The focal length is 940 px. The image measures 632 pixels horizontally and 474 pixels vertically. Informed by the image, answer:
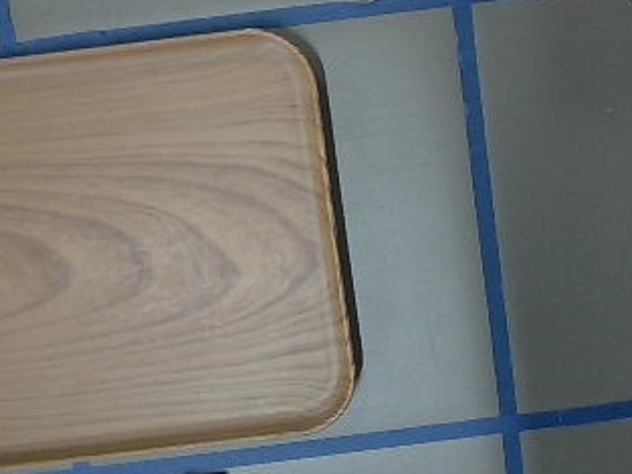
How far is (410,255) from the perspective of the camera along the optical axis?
517 mm

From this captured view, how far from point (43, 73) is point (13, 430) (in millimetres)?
202

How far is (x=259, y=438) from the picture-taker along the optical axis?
0.54 meters

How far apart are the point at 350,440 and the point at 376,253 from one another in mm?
109

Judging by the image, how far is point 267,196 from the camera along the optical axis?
1.697ft

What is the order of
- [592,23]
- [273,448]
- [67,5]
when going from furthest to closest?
[273,448] → [67,5] → [592,23]

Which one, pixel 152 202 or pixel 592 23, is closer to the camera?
pixel 592 23

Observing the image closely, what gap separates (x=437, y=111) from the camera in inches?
19.65

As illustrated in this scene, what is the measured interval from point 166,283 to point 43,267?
0.222 ft

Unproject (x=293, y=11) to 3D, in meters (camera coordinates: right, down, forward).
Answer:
(-0.012, -0.121, 0.497)

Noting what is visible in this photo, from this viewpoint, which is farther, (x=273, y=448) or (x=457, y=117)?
(x=273, y=448)

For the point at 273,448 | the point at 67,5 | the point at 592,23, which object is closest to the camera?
the point at 592,23

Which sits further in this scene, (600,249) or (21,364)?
(21,364)

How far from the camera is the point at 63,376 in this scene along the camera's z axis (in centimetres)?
55.2

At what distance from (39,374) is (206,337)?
96 mm

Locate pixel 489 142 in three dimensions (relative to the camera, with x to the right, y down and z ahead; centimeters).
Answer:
(9.4, -5.1, 49.9)

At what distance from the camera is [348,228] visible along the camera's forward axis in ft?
1.70

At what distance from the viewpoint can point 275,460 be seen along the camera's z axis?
0.55 metres

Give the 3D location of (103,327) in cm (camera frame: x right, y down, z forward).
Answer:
(-11.6, 4.9, 54.4)

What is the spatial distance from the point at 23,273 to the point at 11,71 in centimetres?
11.0

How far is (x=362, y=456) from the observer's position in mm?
544

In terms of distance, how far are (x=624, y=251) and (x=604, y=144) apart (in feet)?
0.20

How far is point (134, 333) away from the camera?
21.35 inches
